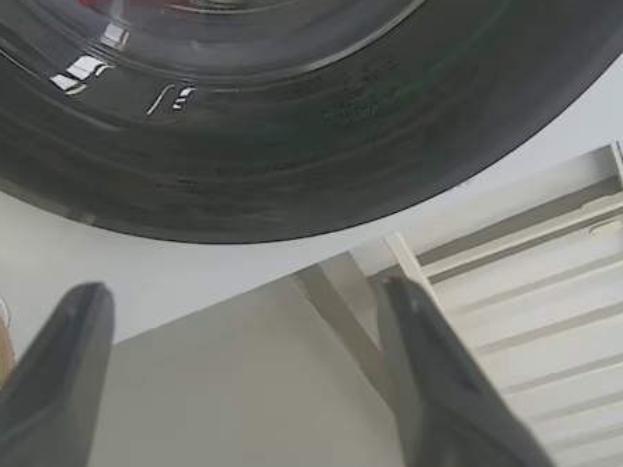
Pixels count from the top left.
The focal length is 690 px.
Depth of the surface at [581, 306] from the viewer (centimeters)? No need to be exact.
approx. 196 cm
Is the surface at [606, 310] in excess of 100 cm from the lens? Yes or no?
yes
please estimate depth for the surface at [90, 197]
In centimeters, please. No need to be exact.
approx. 42 cm
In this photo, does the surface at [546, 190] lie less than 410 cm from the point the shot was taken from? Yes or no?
yes
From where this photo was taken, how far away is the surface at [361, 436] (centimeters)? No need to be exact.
approx. 171 cm
